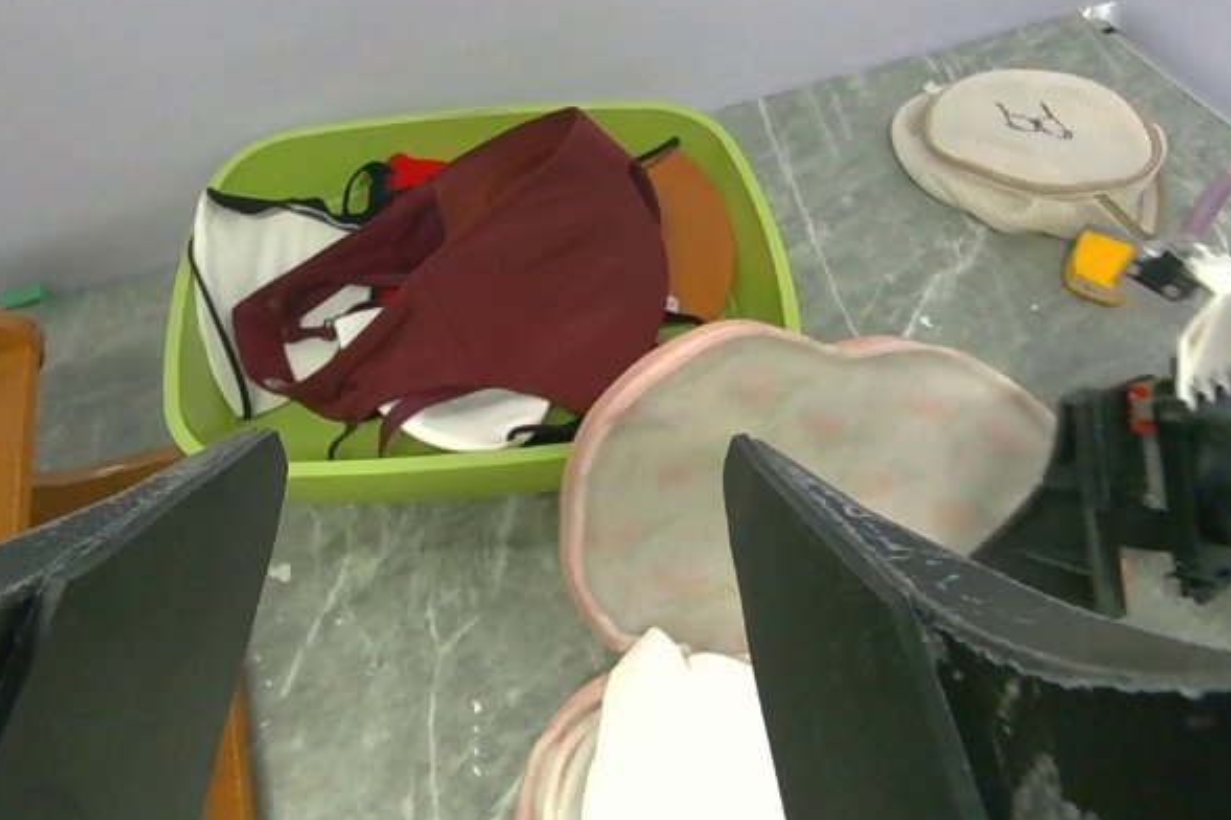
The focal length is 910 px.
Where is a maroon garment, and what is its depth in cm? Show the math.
Position in the image: (519, 245)
Edges: (322, 415), (654, 197)
Size in pixels = sqrt((654 - 322)^2 + (415 - 197)^2) = 397 px
Physical size: about 22.9 cm
Depth = focal length * physical size / size in pixels = 910 * 22.9 / 397 = 52.5 cm
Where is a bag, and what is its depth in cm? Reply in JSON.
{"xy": [1025, 143], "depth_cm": 64.9}
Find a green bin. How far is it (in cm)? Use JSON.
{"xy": [297, 164], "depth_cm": 62.4}
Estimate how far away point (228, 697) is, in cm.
12.5
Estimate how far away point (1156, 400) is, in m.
0.371
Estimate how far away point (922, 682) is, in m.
0.073
